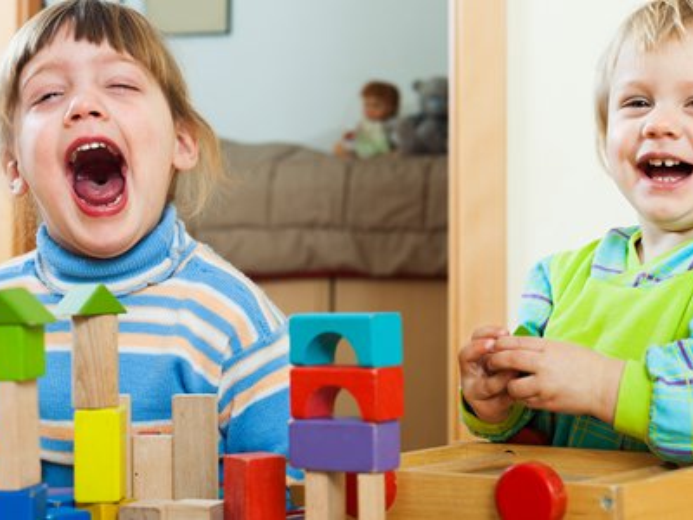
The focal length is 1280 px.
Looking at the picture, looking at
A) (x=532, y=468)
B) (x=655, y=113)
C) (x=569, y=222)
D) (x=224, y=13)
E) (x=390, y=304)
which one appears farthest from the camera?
(x=224, y=13)

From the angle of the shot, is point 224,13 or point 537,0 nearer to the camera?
point 537,0

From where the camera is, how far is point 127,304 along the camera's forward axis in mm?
1235

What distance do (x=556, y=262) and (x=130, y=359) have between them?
1.40 feet

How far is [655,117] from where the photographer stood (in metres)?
1.12

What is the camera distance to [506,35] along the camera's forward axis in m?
1.97

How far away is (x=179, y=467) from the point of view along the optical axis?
0.94m

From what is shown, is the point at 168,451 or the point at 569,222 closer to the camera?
the point at 168,451

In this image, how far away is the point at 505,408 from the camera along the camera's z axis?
112 centimetres

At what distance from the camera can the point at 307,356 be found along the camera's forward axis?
803 mm

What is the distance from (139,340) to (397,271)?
173 centimetres

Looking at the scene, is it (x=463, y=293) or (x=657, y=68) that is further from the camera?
(x=463, y=293)

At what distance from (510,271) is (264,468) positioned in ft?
3.83

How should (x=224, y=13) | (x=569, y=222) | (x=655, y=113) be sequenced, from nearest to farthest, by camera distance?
(x=655, y=113)
(x=569, y=222)
(x=224, y=13)

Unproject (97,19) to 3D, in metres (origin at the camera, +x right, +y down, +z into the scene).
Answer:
(-0.25, -0.24, 1.27)

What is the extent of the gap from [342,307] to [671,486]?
2200 millimetres

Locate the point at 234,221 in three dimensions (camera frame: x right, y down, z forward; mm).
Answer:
(-266, -93, 3043)

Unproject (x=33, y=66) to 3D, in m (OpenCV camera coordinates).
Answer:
(-0.31, -0.19, 1.26)

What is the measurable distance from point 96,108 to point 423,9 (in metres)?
3.06

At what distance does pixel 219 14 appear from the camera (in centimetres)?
428

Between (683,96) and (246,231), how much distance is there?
198 cm

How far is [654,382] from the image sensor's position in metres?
0.97

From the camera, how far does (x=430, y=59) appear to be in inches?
162
